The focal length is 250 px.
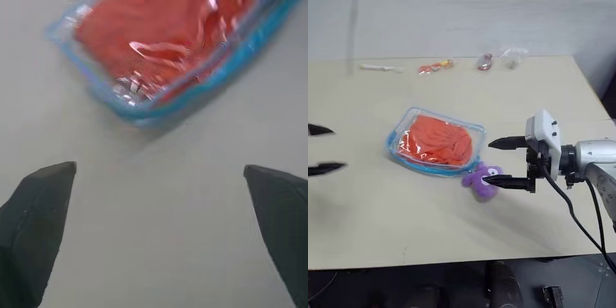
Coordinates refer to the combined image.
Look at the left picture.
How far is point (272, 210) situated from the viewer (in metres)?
0.083

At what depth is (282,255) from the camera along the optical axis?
0.077 m

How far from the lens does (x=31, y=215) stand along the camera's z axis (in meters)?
0.062

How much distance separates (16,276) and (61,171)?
3.6 cm

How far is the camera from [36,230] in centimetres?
6.4

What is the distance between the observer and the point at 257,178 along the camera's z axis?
0.305 ft

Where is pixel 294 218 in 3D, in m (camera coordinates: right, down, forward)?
(0.039, 0.018, 0.071)

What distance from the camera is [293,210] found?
0.072m

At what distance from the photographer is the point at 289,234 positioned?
0.074 m

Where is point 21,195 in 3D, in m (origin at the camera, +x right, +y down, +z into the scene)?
(-0.036, 0.011, 0.067)

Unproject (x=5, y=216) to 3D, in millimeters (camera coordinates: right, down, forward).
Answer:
(-37, 15, 61)

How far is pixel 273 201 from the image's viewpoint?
0.082 metres

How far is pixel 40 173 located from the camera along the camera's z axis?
0.257 ft
